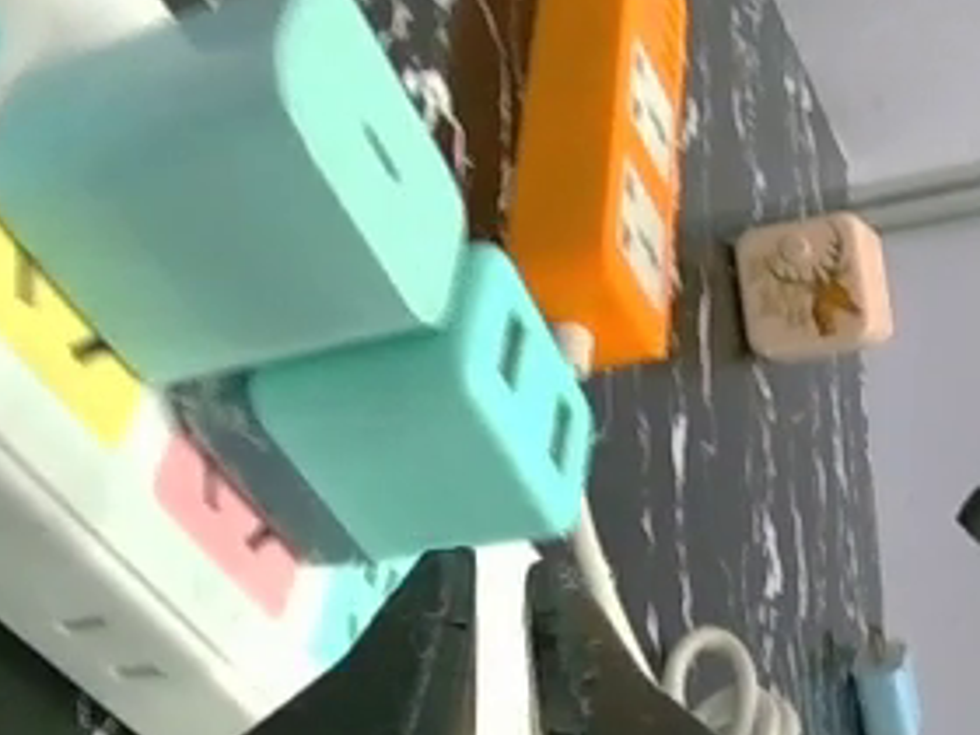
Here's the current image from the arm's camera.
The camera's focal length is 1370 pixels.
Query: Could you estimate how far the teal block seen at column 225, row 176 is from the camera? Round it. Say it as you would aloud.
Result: Fifteen centimetres
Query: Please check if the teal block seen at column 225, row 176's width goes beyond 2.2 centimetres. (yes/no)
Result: Yes
